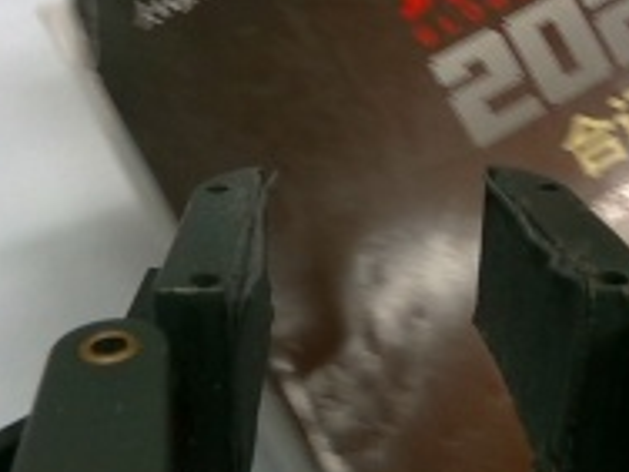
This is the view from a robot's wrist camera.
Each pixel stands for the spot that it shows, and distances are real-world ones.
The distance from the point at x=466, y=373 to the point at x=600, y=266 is 82 mm.
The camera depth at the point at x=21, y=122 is 237 mm.
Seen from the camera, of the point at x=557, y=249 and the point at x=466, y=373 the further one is the point at x=466, y=373.
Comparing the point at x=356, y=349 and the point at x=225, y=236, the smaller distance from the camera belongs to the point at x=225, y=236.
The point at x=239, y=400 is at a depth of 75 mm.
